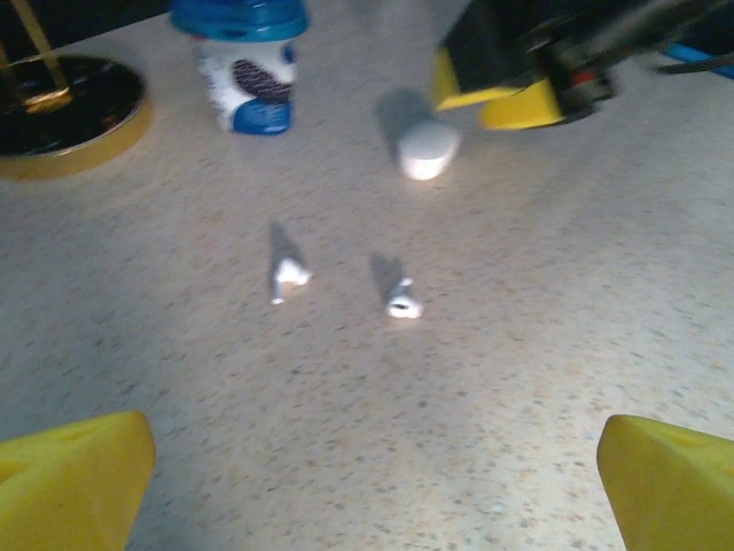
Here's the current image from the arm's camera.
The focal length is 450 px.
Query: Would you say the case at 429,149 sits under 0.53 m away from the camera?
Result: Yes
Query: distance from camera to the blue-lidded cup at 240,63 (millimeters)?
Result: Somewhere near 326 mm.
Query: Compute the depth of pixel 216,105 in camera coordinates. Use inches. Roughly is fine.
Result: Depth: 15 in.
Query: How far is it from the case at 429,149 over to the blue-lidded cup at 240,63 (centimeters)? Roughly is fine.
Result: I get 16 cm.
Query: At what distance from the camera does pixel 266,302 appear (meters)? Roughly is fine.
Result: 0.29 m, roughly.
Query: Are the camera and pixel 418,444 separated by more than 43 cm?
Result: No
